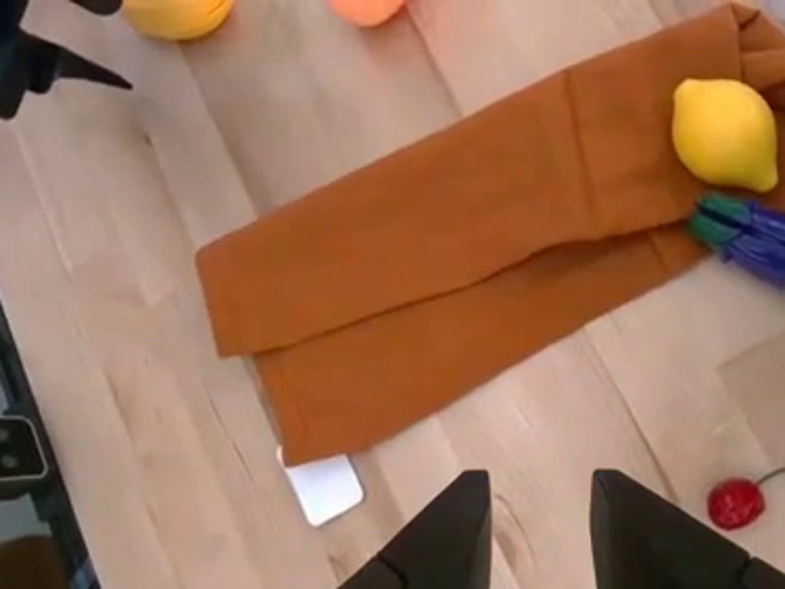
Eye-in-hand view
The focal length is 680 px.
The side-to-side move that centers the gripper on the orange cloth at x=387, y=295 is sixty-five millimetres to the left.
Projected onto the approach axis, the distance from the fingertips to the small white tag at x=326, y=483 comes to two hundred thirty-six millimetres.
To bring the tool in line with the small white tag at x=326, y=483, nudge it left.
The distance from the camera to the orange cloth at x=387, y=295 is three hundred seventy-five millimetres.
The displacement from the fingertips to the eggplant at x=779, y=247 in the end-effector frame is one hundred twenty-four millimetres to the right, six millimetres up and two hundred fifteen millimetres forward.
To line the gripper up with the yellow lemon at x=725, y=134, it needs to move ninety-nine millimetres to the right.
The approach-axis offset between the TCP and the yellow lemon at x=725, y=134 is two hundred thirty-three millimetres.
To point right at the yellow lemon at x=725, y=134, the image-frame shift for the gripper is up.
